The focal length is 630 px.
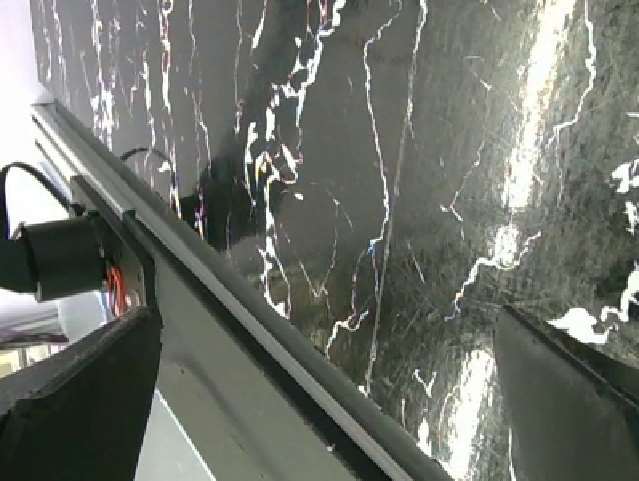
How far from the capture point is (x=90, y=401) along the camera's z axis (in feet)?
0.349

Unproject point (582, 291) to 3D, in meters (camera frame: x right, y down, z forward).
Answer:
(0.066, 0.013, 0.155)

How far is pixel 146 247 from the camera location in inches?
17.84

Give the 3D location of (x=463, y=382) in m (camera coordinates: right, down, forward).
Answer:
(0.046, 0.045, 0.199)

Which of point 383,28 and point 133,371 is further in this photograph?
point 383,28

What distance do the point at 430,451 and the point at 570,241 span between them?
101mm

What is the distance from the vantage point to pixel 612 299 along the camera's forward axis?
149 mm

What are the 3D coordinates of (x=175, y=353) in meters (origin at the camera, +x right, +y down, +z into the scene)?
(-0.100, 0.078, 0.437)

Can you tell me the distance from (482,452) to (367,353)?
0.061 metres

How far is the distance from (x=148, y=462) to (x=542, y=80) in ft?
1.734

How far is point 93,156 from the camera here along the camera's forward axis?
1.789 ft

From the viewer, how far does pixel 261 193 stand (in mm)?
290

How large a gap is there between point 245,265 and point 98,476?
21.2 cm

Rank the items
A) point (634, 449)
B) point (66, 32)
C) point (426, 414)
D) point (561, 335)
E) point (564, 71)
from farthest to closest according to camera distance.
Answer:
1. point (66, 32)
2. point (426, 414)
3. point (564, 71)
4. point (561, 335)
5. point (634, 449)

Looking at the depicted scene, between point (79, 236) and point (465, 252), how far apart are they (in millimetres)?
382

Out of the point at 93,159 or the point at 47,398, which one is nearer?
the point at 47,398

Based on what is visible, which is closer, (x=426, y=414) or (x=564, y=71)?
(x=564, y=71)

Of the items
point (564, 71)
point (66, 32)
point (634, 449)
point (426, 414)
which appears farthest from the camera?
point (66, 32)

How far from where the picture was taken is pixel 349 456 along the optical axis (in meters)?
0.274

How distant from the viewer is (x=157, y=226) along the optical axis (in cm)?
44.6

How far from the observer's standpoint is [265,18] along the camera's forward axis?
0.260m

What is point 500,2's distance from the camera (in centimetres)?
16.0
